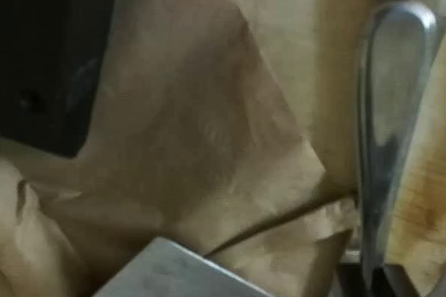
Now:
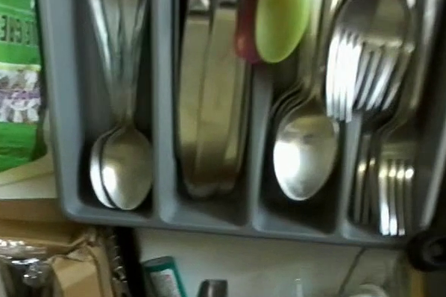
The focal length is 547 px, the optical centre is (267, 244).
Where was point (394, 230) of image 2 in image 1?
out of view
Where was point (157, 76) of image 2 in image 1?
out of view
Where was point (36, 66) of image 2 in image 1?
out of view
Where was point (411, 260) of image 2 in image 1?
out of view
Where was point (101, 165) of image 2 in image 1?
out of view
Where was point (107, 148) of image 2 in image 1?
out of view
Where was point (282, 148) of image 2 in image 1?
out of view
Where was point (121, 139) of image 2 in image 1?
out of view
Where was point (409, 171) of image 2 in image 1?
out of view
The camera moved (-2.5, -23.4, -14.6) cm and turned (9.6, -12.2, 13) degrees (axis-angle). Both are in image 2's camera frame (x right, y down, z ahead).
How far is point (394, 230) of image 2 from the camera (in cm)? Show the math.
Same point in image 1: out of view, so can't triangulate
Depth by eye ≈ 37.9 cm
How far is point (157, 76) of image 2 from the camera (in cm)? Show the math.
Same point in image 1: out of view, so can't triangulate
Depth by eye ≈ 34.8 cm
